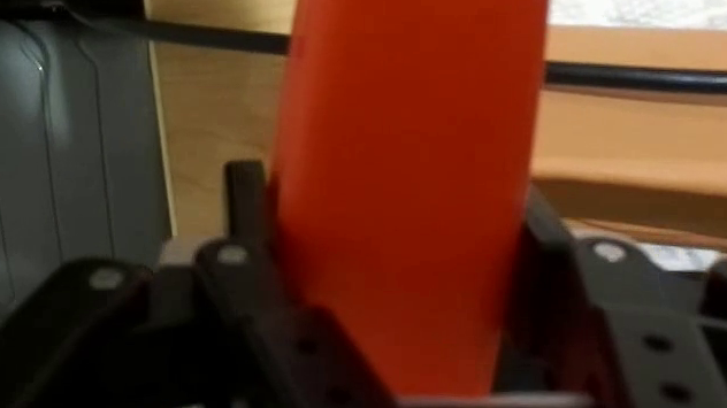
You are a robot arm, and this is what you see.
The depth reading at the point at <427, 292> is 15.2 centimetres.
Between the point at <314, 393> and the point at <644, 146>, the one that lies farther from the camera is the point at <644, 146>.
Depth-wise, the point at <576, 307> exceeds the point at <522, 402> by 2.2 centimetres.
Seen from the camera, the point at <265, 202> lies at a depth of 14.7 centimetres.
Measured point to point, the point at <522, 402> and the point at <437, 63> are 5.7 centimetres apart.
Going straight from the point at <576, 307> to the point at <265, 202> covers 5.2 centimetres.
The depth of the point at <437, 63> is 13.9 centimetres.
